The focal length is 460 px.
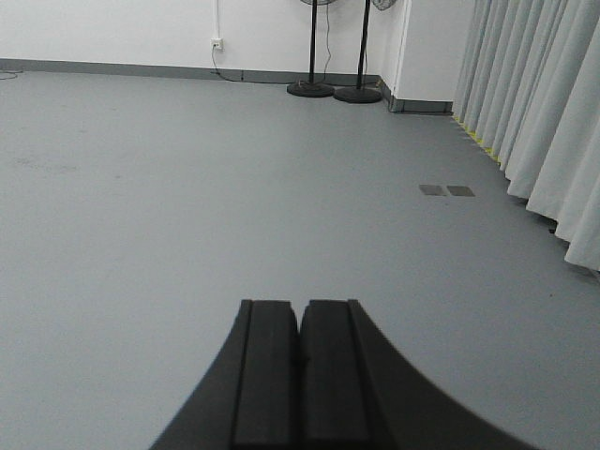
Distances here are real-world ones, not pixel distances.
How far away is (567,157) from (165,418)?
1714 millimetres

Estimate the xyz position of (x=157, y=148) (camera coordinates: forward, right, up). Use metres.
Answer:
(2.591, -0.798, 0.361)

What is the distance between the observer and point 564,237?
181.8 cm

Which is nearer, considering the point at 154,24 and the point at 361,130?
the point at 361,130

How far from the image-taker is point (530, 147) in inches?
80.61

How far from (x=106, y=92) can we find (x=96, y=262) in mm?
2298

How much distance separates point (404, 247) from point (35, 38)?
143.31 inches

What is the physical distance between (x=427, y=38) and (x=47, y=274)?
2703 mm

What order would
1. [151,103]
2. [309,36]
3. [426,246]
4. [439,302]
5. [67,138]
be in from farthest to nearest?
[309,36] → [151,103] → [67,138] → [426,246] → [439,302]

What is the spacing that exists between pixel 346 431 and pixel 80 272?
169.4 cm

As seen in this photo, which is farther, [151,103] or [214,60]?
[214,60]

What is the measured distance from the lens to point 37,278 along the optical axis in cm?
155.6

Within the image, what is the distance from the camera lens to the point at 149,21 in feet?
12.37

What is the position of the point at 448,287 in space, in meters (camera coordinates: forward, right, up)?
(1.605, 0.506, -0.255)

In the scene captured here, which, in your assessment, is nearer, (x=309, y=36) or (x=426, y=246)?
(x=426, y=246)

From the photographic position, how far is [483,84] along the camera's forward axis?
2.80 metres

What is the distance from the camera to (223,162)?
2462mm

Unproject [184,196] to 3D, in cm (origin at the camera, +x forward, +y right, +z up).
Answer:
(210.6, -53.1, 7.6)

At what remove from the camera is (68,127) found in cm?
281.3

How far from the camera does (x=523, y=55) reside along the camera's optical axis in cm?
231.9

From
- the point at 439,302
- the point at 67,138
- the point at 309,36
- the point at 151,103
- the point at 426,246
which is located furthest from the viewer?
the point at 309,36

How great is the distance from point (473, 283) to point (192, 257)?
1004 millimetres

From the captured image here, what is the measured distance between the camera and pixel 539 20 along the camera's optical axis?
2.16m
